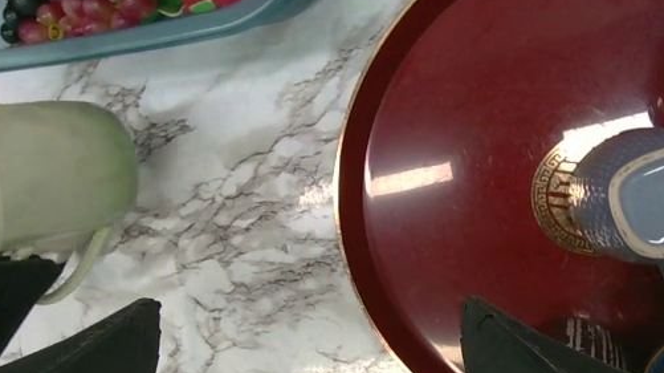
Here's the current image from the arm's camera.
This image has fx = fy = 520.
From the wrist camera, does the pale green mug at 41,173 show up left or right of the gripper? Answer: left
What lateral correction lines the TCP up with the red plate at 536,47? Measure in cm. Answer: right by 12.6 cm
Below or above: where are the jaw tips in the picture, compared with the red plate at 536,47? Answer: below
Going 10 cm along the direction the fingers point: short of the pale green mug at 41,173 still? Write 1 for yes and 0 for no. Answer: 1
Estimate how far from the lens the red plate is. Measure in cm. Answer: 29.6 cm
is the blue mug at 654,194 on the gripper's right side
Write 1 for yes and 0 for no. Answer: 1
